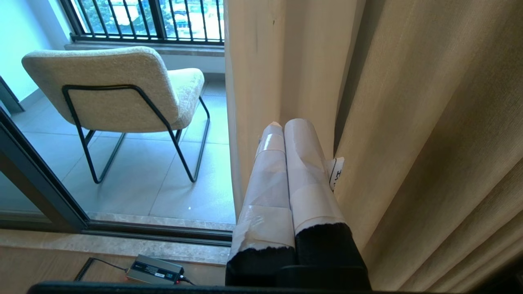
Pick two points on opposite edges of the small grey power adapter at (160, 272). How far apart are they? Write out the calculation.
Actual size: about 22.7 cm
Endpoints: (131, 265), (180, 278)
Size in the image = sqrt((180 - 131)^2 + (278 - 265)^2) = 51 px
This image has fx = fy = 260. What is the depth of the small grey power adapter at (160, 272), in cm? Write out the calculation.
Depth = focal length * actual size / size in the image = 260 * 22.7 / 51 = 115.7 cm
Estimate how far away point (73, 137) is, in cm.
184.5
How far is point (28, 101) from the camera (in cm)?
211.0
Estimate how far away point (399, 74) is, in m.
0.375
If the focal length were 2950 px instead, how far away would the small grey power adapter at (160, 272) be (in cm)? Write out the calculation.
Depth = focal length * actual size / size in the image = 2950 * 22.7 / 51 = 1313.0 cm
